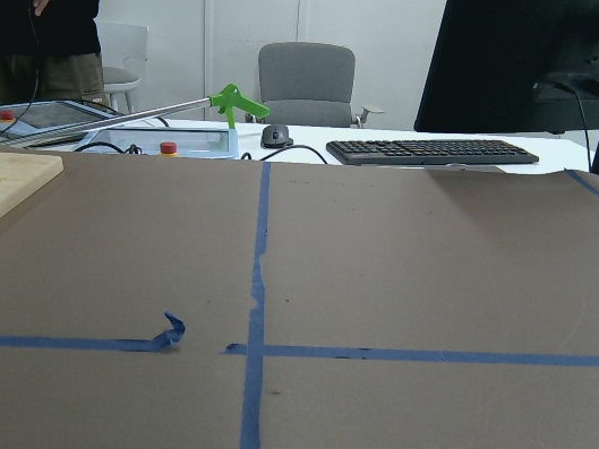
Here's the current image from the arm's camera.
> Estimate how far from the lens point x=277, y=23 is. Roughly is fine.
95 inches.
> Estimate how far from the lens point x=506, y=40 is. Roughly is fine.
28 inches.
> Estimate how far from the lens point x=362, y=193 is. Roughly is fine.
23 inches.
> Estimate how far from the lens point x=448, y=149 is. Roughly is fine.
45 inches.
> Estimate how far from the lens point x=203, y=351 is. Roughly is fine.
12 inches.
